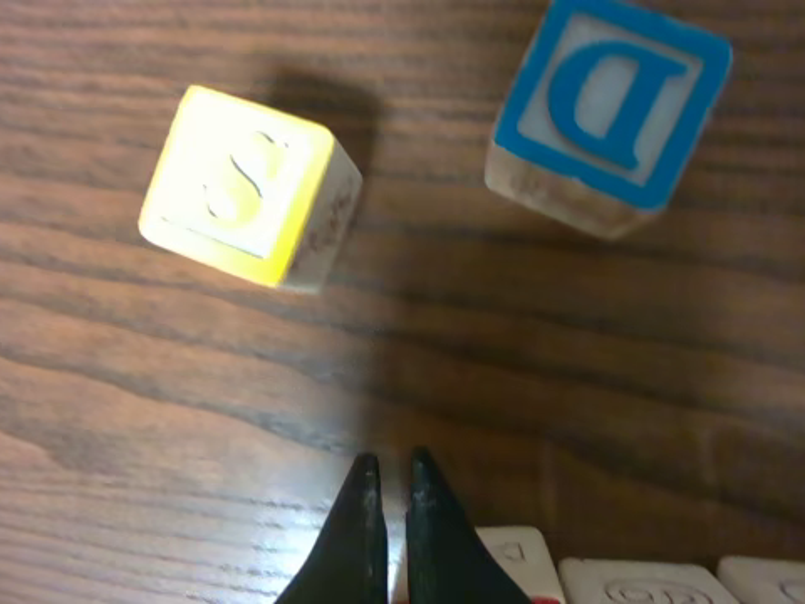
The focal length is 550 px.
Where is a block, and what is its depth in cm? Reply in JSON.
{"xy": [624, 69], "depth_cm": 8.9}
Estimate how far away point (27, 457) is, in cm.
13.5
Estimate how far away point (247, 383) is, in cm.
12.7
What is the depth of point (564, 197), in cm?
10.0
